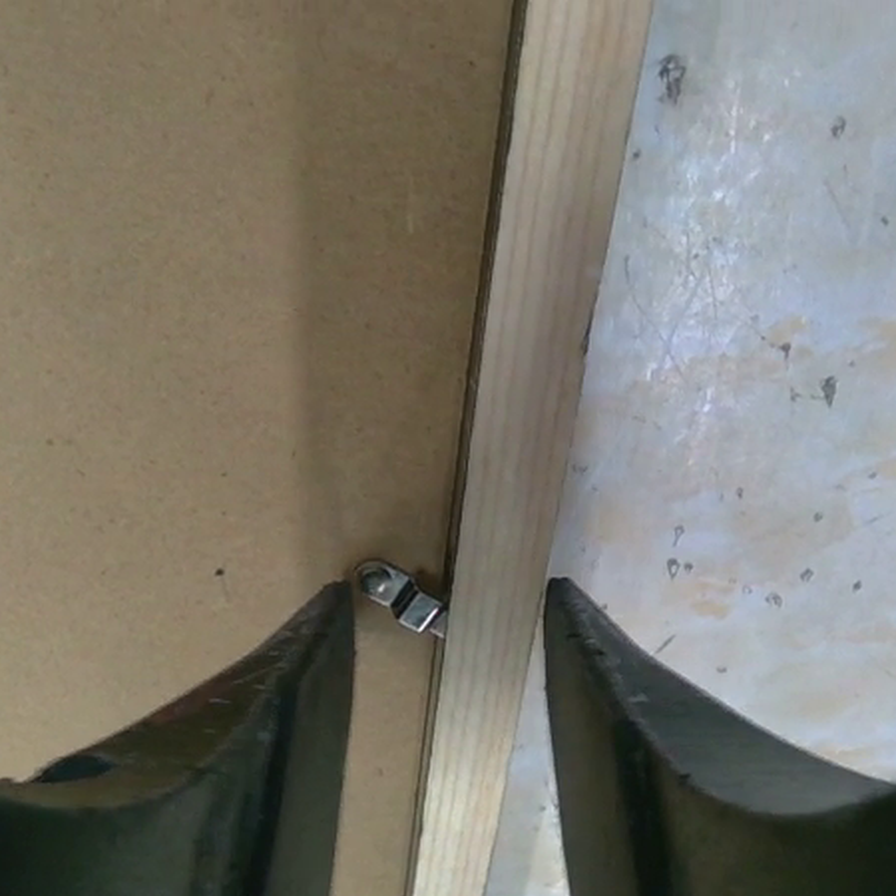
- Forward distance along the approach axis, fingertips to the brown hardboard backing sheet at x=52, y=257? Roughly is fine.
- ~3 centimetres
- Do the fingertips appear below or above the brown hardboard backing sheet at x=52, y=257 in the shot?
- below
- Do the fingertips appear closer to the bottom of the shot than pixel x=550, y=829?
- no
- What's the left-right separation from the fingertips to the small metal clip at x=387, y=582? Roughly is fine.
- left by 1 centimetre
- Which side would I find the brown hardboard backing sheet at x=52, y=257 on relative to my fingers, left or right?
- left
